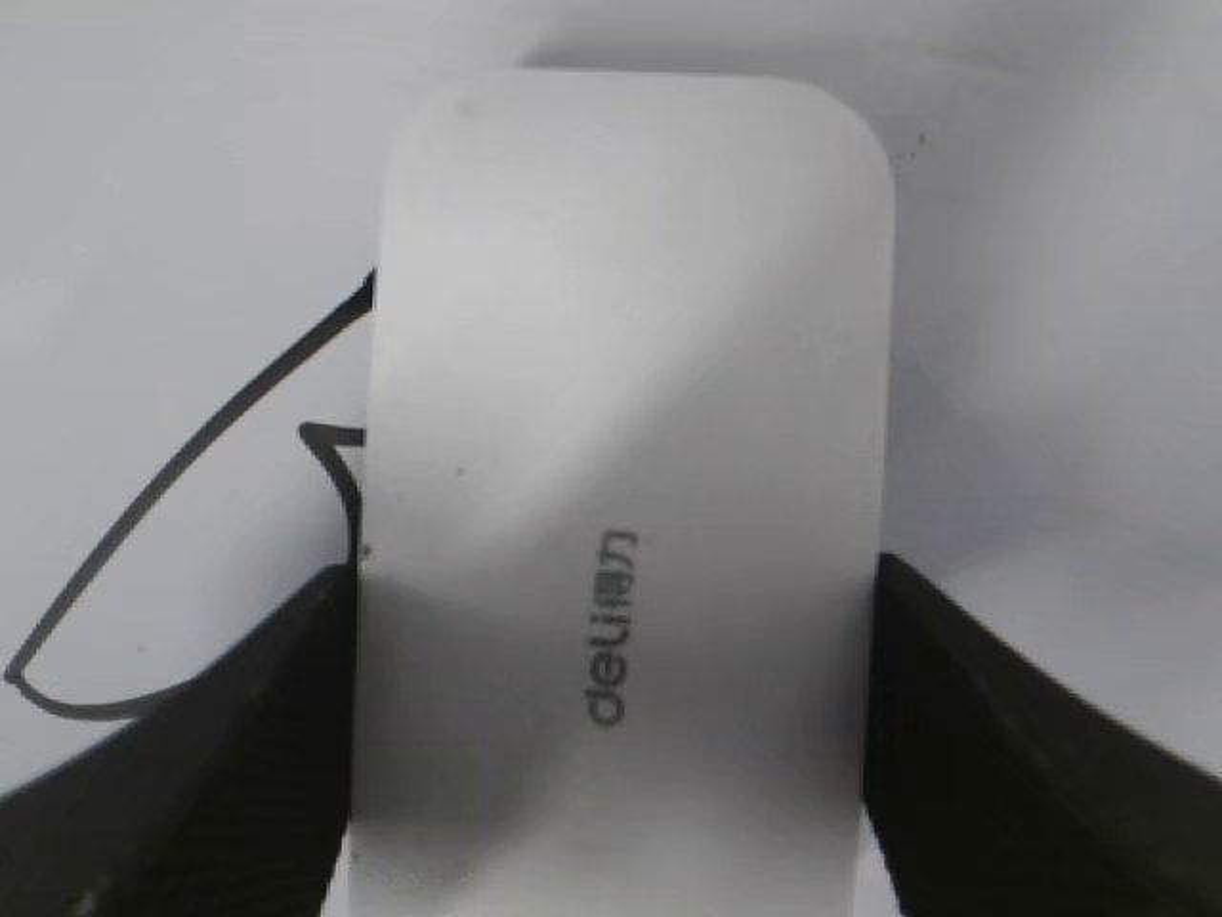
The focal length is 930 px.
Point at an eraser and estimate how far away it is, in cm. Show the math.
Location: (621, 497)
Edge pixels: (362, 489), (880, 510)
Span in the image = sqrt((880 - 362)^2 + (510 - 489)^2) = 518 px
Actual span: about 5.9 cm
Distance from the camera = focal length * actual span / span in the image = 930 * 5.9 / 518 = 10.6 cm
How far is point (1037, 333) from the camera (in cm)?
15.3
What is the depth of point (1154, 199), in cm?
15.2
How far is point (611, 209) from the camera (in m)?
0.11
